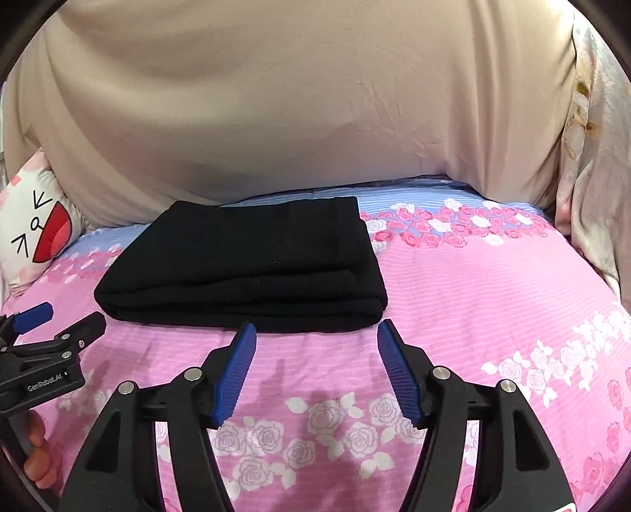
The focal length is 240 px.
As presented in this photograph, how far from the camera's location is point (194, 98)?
253 mm

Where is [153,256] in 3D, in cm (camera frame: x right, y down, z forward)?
(-18.0, -1.2, 22.4)

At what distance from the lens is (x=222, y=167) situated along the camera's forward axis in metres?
0.352

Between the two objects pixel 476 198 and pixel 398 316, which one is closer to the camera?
pixel 398 316

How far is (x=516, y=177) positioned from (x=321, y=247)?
1.392ft

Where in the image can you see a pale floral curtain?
[592,177]

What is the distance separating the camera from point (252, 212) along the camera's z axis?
0.301m

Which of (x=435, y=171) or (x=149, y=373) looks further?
(x=435, y=171)

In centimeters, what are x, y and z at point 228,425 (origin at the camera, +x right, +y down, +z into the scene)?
(-5.8, 10.3, 12.7)

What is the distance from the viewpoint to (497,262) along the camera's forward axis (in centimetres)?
24.4

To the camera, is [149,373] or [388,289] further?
[388,289]

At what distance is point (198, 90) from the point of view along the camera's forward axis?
0.247 meters

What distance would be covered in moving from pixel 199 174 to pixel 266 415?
383 millimetres

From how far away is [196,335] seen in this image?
0.197m

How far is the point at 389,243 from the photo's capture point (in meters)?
0.290

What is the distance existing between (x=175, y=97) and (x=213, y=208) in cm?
19.1

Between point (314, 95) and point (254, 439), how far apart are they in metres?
0.370

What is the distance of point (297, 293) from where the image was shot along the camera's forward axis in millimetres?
183
